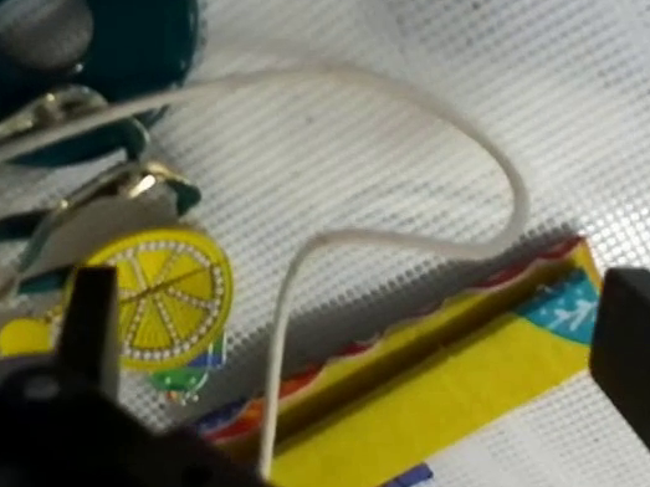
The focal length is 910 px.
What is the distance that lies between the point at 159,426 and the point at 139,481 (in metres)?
0.121

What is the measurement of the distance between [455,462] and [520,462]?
0.053 ft

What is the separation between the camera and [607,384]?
167 mm

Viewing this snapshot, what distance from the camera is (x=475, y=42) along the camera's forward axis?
17.8 cm

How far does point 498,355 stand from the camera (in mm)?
203

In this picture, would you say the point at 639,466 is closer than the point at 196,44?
No

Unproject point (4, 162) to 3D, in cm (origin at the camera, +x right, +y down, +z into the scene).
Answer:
(-6.1, -1.6, 16.8)

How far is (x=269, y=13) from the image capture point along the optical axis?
0.169m

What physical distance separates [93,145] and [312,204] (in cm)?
4.8

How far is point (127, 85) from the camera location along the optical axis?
167mm

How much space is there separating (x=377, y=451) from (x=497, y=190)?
6.3 centimetres

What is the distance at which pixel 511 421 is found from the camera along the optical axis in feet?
0.759

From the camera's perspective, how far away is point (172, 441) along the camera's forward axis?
0.097m

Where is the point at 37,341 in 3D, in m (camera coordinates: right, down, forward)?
(-0.061, 0.021, 0.188)

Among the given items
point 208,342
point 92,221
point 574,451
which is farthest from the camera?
point 574,451

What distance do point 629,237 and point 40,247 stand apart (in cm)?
12.4

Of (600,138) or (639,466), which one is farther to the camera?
(639,466)

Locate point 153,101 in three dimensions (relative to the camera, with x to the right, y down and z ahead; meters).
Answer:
(-0.032, -0.026, 0.164)

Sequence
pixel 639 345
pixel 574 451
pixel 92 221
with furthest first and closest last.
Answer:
pixel 574 451 → pixel 92 221 → pixel 639 345

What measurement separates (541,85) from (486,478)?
106 millimetres

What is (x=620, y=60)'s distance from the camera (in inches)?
7.25

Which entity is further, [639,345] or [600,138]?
[600,138]

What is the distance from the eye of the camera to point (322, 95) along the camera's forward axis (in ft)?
0.589
